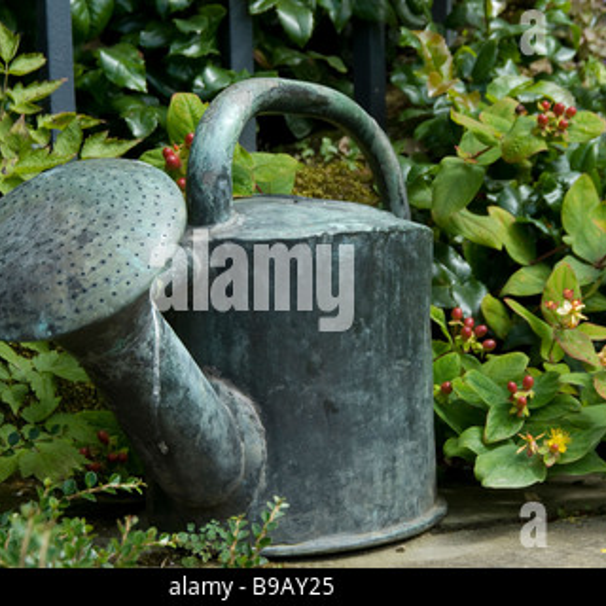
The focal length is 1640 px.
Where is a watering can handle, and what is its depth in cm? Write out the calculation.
Pixel: (279, 103)
Edge pixels: (192, 148), (385, 133)
Size in pixels = sqrt((385 - 192)^2 + (148 - 133)^2) = 194 px
Actual size: about 13.7 cm
Distance = focal length * actual size / size in pixels = 1640 * 13.7 / 194 = 115.8 cm
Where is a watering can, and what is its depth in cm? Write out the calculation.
Pixel: (235, 328)
Edge pixels: (31, 180), (444, 506)
Size in pixels = sqrt((444 - 31)^2 + (506 - 180)^2) = 526 px
Actual size: about 36.3 cm
Distance = focal length * actual size / size in pixels = 1640 * 36.3 / 526 = 113.2 cm
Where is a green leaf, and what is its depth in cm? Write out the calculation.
Pixel: (589, 222)
Edge pixels: (576, 180), (599, 262)
Size in pixels = sqrt((599 - 576)^2 + (262 - 180)^2) = 85 px
Actual size: about 7.2 cm
Distance = focal length * actual size / size in pixels = 1640 * 7.2 / 85 = 138.9 cm
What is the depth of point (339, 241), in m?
1.131
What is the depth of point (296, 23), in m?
1.600
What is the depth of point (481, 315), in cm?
144.9
